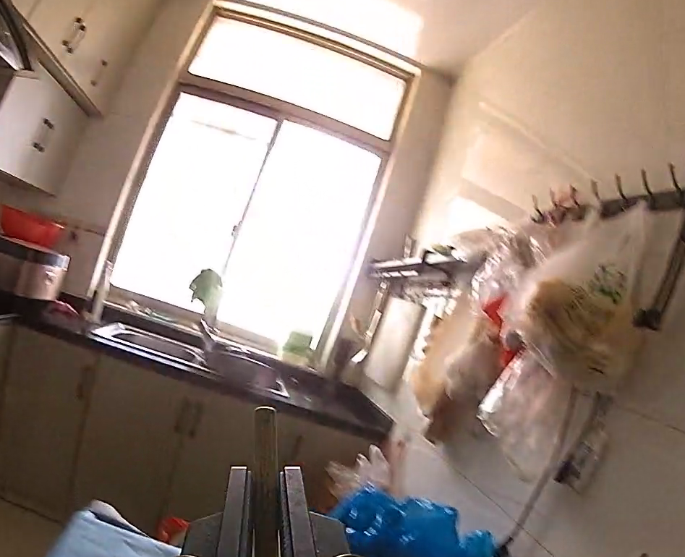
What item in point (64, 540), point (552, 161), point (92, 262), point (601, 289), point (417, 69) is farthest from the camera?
point (417, 69)

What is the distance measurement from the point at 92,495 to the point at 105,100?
69.21 inches

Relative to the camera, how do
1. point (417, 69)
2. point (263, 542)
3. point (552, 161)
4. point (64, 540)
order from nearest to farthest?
point (263, 542) < point (64, 540) < point (552, 161) < point (417, 69)

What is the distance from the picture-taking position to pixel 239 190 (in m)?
2.114

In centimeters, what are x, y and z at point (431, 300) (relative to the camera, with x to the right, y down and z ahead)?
(33.1, 7.4, 163.4)

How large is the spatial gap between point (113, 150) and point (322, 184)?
40.49 inches

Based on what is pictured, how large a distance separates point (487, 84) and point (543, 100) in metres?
0.573

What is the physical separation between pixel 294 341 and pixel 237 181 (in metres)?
0.833

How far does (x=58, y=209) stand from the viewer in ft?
5.867

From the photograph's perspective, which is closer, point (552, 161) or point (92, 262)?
point (552, 161)

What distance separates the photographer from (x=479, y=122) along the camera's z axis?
178.7cm

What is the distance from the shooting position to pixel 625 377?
0.690 meters

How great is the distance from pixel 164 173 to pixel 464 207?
1395 mm

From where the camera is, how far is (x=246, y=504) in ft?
0.303

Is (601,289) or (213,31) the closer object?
(601,289)

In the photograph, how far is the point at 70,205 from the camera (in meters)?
1.807

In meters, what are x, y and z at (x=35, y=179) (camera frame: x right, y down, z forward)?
(-1.250, -0.488, 1.523)

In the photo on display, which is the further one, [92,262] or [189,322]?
[189,322]

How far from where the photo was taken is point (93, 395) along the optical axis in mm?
1320

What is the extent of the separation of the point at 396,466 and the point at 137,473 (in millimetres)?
919

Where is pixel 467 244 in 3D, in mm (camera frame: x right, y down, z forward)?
(353, -103, 1222)

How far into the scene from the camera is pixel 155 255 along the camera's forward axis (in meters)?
2.020

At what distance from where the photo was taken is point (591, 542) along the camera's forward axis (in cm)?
58.4
